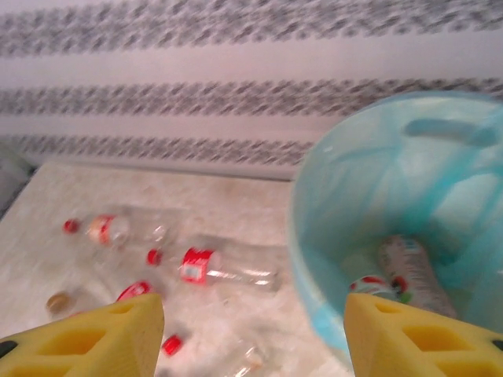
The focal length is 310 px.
Operator: Operator question: is the red label at [196, 259] on the right of the gripper? Write 1 for yes and 0 for no.
Robot: 0
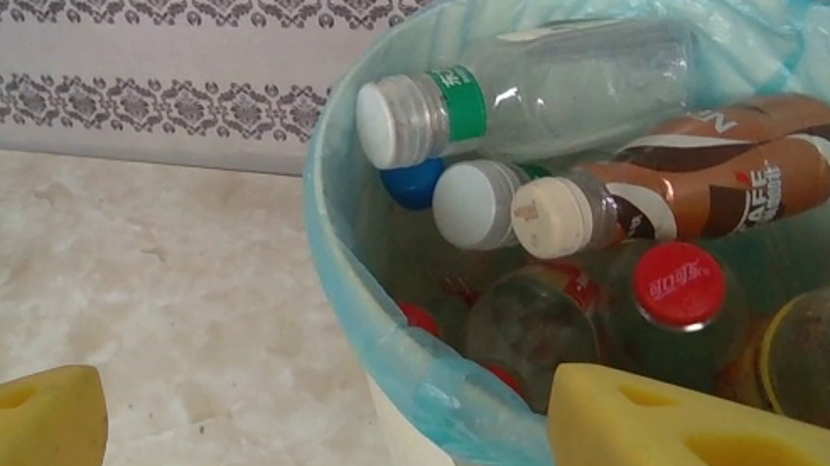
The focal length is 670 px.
Operator: Operator question: is the bin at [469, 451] on the right of the gripper? Write 1 for yes and 0 for no.
Robot: 1
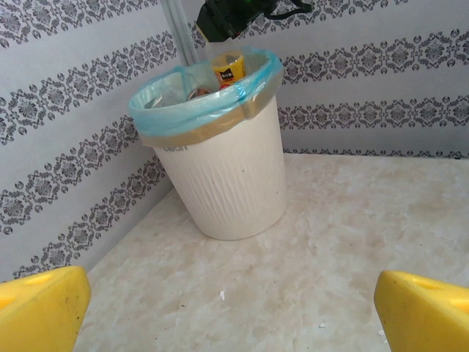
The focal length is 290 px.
Operator: Operator question: is the bin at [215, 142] on the right of the gripper? Write 1 for yes and 0 for no.
Robot: 0
